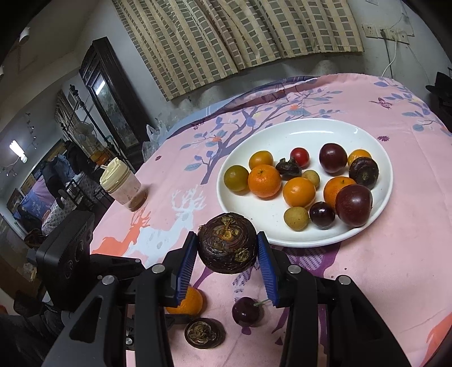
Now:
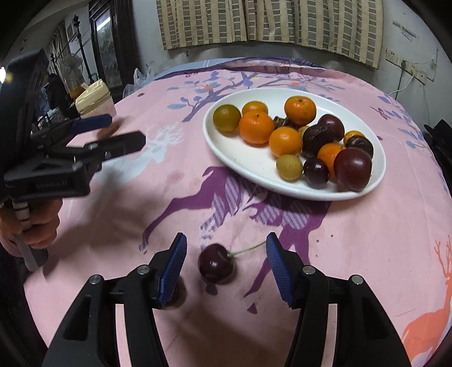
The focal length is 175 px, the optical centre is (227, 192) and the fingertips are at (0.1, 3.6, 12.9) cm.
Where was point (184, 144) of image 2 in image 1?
[207, 208]
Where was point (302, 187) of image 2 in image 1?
[312, 231]
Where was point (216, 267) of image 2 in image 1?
[246, 314]
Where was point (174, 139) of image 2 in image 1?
[197, 204]
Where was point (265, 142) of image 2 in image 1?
[275, 193]
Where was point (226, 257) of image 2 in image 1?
[254, 306]
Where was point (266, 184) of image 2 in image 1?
[280, 244]
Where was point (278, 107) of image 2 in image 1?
[283, 145]
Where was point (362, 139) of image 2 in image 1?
[364, 161]
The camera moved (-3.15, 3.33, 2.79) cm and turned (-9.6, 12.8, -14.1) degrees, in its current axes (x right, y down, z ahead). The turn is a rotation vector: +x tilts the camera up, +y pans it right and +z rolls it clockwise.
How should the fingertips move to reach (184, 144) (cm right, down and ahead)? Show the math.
Match in image 1: (207, 208)
Lens distortion: too large to triangulate
Estimated depth ≈ 23.7 cm
Right of the camera ≈ -6.0 cm
Down from the camera ≈ -6.9 cm
From the fingertips = (right, down, depth) - fingertips = (-6.0, -6.9, 23.7) - (0.1, 3.6, 12.9) = (-6.1, -10.5, 10.8) cm
Between the fingers? no
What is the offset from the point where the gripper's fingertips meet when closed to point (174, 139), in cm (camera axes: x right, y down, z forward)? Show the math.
Match in image 1: (197, 204)
Lens distortion: too large to triangulate
Estimated depth ≈ 25.1 cm
Right of the camera ≈ -8.2 cm
Down from the camera ≈ -8.2 cm
From the fingertips = (right, down, depth) - fingertips = (-8.2, -8.2, 25.1) - (0.1, 3.6, 12.9) = (-8.3, -11.8, 12.2) cm
Between the fingers? no
